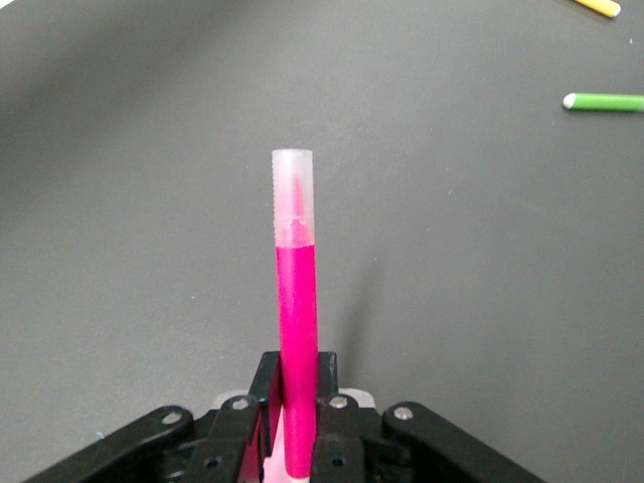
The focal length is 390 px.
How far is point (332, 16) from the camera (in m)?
0.484
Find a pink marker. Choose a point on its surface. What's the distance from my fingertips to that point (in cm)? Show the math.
Where the fingertips would meet: at (300, 393), depth ≈ 16.4 cm
Pink marker: at (292, 163), depth ≈ 15.4 cm
Ahead = object depth − fingertip depth = 15.4 − 16.4 = -1.0 cm
Right of the fingertips ≈ -0.3 cm
Down from the fingertips ≈ -9.5 cm
Total distance = √(ahead² + right² + down²) = √((-1.0)² + (-0.3)² + (-9.5)²) = 9.6 cm
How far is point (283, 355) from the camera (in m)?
0.148
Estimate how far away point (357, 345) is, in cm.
30.9
